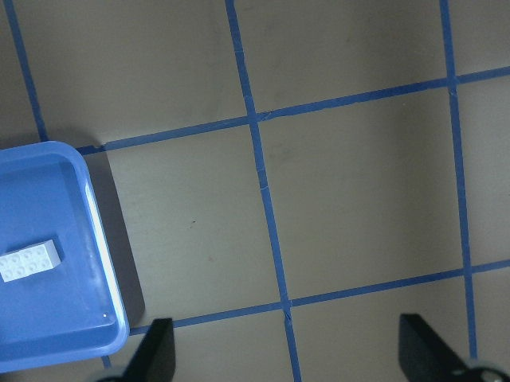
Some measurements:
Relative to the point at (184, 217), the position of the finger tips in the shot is lower.
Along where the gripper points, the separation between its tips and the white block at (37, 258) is 27.2 cm.
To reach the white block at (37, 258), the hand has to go left.
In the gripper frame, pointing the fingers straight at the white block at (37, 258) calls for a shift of 27.2 cm to the left and 5.3 cm down.
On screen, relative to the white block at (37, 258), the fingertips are lower.
